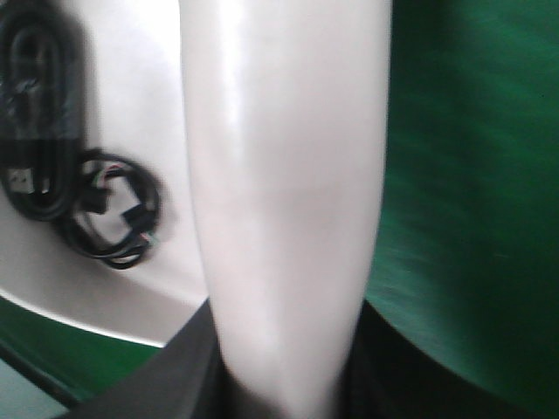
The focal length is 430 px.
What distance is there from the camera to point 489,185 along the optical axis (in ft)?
0.702

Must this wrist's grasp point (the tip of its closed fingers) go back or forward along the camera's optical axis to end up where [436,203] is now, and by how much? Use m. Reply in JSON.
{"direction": "forward", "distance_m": 0.101}

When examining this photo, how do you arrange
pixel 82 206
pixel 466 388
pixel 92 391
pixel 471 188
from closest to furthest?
1. pixel 466 388
2. pixel 471 188
3. pixel 82 206
4. pixel 92 391

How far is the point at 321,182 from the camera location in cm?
7.8

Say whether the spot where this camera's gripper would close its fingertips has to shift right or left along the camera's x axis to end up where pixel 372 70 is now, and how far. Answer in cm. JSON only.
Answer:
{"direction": "right", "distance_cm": 1.7}

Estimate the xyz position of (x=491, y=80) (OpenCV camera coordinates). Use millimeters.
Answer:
(99, -54, 205)

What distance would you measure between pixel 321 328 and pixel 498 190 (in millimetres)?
166

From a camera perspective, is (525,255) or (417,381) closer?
(417,381)

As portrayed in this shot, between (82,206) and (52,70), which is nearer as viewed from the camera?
(52,70)

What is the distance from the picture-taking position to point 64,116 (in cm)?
22.6

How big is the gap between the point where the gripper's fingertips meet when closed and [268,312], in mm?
39

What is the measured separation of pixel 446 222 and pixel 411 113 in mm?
58

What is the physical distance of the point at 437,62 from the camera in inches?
8.21

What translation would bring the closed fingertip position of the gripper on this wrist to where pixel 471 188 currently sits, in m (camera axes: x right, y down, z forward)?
(0.094, -0.033, 0.096)

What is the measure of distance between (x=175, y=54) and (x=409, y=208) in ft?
0.461

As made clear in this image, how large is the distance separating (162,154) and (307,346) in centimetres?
18.6

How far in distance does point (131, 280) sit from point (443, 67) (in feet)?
0.658

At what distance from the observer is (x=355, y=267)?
0.084 metres

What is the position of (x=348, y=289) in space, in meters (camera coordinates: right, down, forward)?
(0.013, 0.018, 0.083)

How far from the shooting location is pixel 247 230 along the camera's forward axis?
8.0cm

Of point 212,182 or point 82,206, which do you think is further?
point 82,206

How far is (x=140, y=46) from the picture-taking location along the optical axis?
0.233 meters

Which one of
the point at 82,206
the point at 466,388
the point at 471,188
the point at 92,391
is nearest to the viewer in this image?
the point at 466,388

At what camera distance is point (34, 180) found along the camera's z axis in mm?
228

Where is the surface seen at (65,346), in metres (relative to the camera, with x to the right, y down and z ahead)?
(-0.139, 0.099, 0.281)

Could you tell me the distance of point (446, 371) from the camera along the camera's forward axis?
0.073m

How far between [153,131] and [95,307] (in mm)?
98
